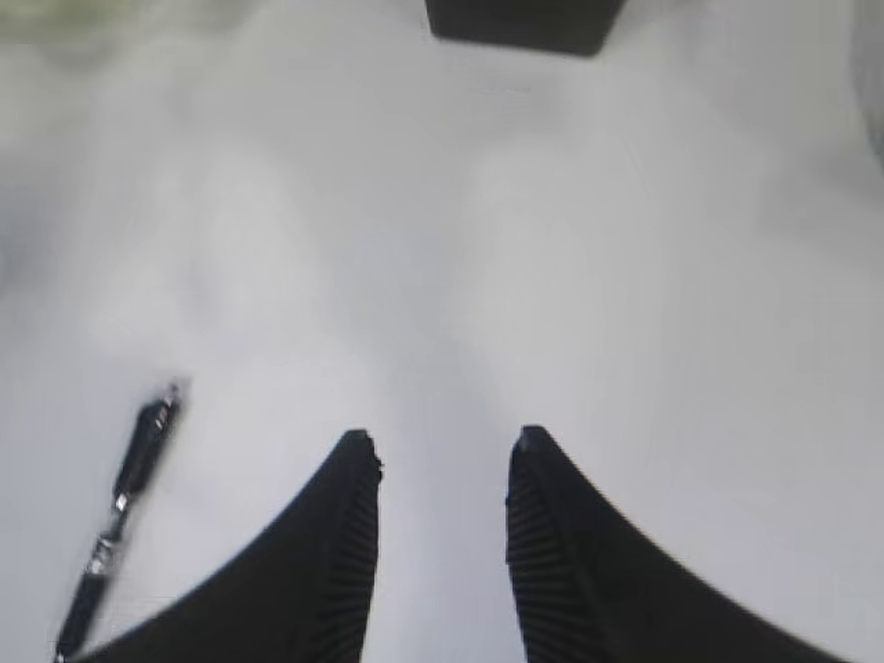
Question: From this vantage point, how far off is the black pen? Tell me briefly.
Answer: Maybe 11.7 inches.

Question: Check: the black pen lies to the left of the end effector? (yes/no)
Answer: yes

